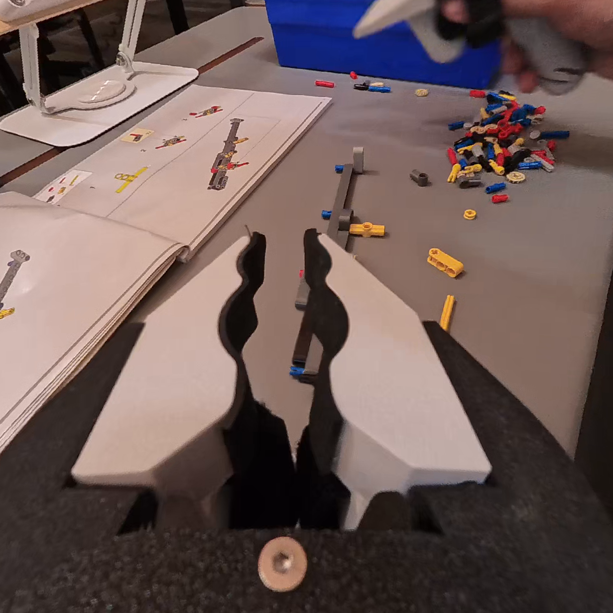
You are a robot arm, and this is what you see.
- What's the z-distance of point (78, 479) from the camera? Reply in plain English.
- Point (78, 479) sits about 63 millimeters away.
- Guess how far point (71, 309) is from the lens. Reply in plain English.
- Depth: 251 millimeters.
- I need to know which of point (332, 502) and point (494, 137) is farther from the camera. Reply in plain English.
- point (494, 137)
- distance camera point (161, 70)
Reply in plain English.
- I'd estimate 541 millimeters.
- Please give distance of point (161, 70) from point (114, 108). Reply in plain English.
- Roughly 121 millimeters in a straight line.
